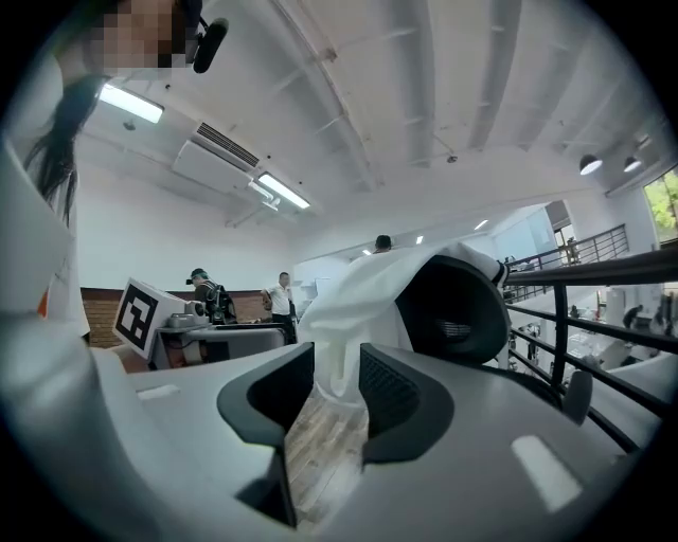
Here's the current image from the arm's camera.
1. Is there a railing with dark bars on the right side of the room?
Yes, there is.
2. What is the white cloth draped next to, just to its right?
A black, rounded, hollow-looking object
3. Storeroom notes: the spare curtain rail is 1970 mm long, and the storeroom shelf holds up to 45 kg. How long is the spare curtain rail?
The spare curtain rail is 1970 mm long.
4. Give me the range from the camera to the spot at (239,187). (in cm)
Approximately 197.4 centimetres.
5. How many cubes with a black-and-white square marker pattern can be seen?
One
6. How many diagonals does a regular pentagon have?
Five
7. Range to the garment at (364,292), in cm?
Approximately 20.2 centimetres.
